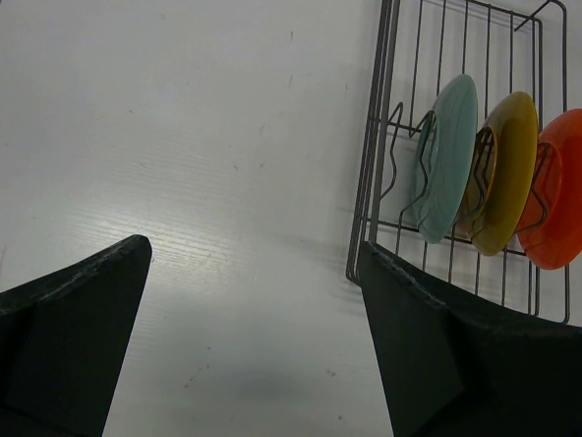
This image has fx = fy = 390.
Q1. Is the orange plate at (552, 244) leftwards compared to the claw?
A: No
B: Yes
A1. A

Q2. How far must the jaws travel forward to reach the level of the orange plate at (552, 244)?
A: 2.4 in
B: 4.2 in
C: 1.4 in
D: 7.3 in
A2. B

